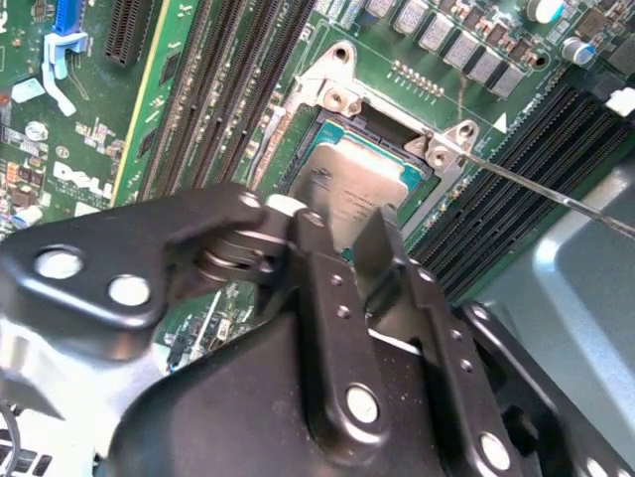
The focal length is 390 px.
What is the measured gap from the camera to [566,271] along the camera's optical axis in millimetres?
166

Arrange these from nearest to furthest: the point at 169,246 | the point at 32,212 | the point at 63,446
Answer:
1. the point at 169,246
2. the point at 32,212
3. the point at 63,446

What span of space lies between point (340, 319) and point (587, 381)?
0.372 feet

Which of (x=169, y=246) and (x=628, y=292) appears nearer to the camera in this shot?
(x=169, y=246)

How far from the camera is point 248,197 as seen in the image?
0.360 ft

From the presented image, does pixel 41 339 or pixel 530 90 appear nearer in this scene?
pixel 41 339

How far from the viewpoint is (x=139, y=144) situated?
0.133 meters

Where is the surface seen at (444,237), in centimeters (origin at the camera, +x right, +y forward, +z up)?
(5.8, 17.8, 0.0)

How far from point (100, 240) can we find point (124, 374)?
2.5 centimetres

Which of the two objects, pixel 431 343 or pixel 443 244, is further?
pixel 443 244

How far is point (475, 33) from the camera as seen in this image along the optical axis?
129 millimetres

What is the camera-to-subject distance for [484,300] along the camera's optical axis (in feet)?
0.645

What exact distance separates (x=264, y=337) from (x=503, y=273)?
15.5 centimetres

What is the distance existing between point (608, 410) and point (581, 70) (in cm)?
11.3

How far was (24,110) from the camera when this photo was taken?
15.1 centimetres

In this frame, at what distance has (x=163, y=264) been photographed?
0.249 feet

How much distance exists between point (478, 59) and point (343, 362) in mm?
113

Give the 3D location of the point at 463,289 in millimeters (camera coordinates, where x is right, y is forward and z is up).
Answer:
(74, 197, -27)

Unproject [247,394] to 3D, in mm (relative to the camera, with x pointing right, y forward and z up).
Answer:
(-11, 63, -25)

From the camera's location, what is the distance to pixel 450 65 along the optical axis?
0.137 metres

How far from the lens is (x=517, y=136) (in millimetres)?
151

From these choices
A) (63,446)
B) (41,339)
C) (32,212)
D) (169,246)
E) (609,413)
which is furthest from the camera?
(63,446)

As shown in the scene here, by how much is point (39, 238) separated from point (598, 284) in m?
0.180
